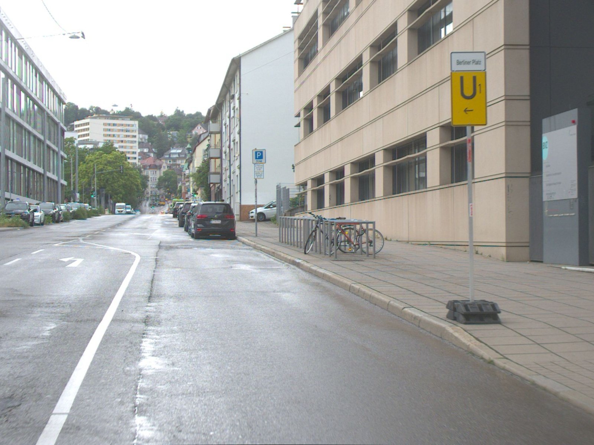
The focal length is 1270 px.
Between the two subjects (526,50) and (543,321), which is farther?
(526,50)

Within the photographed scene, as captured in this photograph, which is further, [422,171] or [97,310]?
[422,171]

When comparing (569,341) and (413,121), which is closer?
(569,341)

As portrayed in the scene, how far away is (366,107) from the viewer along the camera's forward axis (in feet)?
174

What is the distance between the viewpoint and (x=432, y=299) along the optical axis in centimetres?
1778

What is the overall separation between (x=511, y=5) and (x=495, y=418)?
73.6 ft

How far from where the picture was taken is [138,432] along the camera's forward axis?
8.41m

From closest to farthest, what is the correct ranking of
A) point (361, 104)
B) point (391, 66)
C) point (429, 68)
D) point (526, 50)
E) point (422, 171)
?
point (526, 50) → point (429, 68) → point (422, 171) → point (391, 66) → point (361, 104)

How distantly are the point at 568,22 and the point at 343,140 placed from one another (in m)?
28.9

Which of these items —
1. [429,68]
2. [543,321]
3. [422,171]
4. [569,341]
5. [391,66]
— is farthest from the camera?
[391,66]

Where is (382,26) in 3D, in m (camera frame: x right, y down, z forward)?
(3.27, -7.46, 48.68)

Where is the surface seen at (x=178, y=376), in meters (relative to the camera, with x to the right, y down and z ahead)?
(-1.04, 1.33, 11.05)

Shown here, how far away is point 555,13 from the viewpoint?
31.9m

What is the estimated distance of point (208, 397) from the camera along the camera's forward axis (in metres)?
9.87

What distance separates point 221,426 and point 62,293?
1198 centimetres

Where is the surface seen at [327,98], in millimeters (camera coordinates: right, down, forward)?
(1628, -6493, 66834)

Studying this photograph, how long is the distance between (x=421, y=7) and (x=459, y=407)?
33.2 m

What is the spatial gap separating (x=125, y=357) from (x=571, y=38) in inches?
878

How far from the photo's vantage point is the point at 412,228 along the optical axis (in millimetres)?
43075

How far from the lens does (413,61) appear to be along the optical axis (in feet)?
140

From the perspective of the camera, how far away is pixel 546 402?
9840 mm

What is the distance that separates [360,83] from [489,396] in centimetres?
4786

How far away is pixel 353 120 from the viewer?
57083mm
